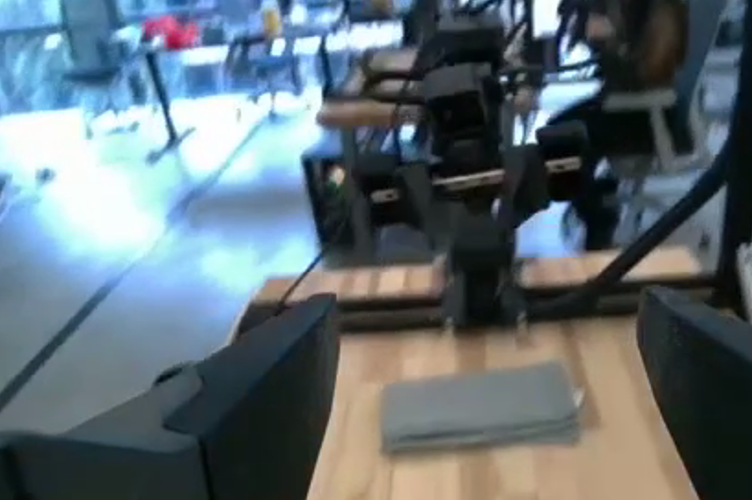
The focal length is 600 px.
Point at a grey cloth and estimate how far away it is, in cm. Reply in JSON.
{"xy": [504, 407], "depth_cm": 72.7}
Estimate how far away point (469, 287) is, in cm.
89.9
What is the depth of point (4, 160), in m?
4.271
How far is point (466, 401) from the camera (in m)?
0.742
